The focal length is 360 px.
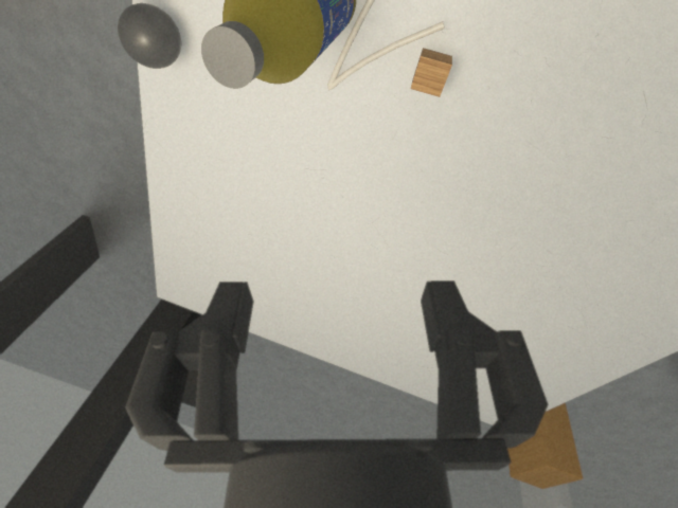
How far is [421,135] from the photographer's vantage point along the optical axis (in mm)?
398

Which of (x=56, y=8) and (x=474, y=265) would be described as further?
(x=56, y=8)

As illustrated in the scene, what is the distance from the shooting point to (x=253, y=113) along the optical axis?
424mm

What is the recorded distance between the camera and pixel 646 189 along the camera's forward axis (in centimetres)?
38.3

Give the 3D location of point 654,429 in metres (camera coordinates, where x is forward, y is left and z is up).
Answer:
(2.024, -1.783, -0.992)

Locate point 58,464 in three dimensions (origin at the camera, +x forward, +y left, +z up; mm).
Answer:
(1445, 1131, -849)

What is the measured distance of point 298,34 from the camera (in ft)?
0.71

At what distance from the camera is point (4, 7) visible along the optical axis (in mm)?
1201

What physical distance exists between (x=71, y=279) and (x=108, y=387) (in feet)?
2.12

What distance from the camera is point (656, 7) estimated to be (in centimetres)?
28.5

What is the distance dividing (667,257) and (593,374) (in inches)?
10.70

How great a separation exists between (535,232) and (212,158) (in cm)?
43.0

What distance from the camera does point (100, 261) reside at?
2.13 metres

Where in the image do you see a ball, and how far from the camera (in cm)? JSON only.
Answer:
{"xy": [149, 35], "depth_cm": 33.8}

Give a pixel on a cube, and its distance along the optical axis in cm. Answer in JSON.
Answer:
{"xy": [431, 72], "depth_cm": 32.6}

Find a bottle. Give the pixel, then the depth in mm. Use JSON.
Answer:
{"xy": [271, 38], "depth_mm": 203}

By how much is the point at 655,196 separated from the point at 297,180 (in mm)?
408

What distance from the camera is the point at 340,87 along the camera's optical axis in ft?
1.25

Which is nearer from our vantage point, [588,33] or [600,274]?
[588,33]

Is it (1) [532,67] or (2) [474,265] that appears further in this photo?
(2) [474,265]
